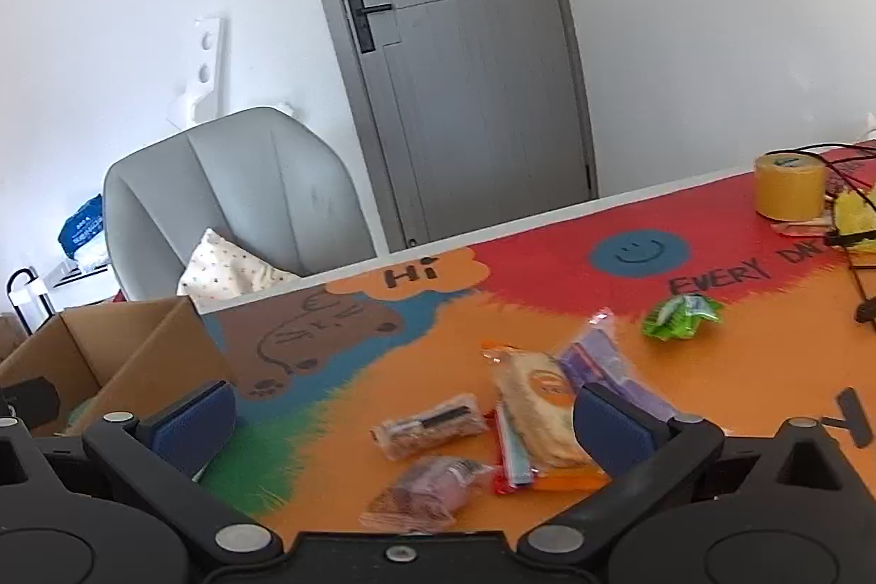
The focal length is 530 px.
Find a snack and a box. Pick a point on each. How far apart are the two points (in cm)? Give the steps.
Snack: at (458, 416), depth ≈ 29.3 cm
Box: at (86, 361), depth ≈ 38.7 cm
Gap in the image plane ≈ 29.8 cm
Depth gap = 38.7 - 29.3 = 9.4 cm
Total distance = √(gap in the image plane² + depth gap²) = √(29.8² + 9.4²) = 31.2 cm
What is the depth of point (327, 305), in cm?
49.6
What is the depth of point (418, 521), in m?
0.233
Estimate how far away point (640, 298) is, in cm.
38.0
